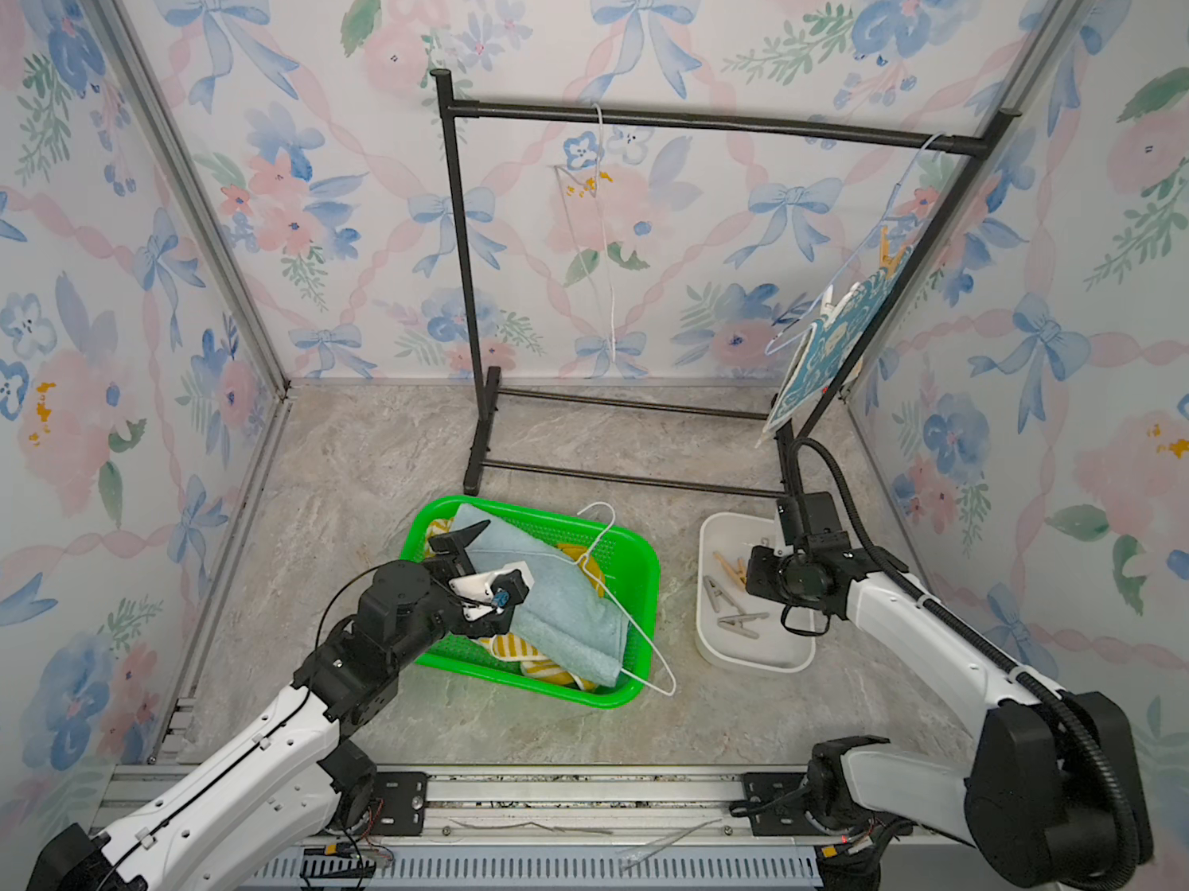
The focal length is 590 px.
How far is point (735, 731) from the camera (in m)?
0.820
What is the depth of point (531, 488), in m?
1.074
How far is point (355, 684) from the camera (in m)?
0.588
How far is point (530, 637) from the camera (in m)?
0.812
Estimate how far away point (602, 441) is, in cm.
114.6
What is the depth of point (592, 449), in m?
1.134
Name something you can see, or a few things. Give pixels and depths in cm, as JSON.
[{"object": "teal patterned towel", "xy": [826, 344], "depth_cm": 84.0}, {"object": "black clothes rack", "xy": [790, 491], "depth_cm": 105.5}]
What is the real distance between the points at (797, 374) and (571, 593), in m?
0.445
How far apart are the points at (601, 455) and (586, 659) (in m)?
0.442
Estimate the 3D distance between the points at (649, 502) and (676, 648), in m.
0.261
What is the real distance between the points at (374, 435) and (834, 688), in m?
0.877
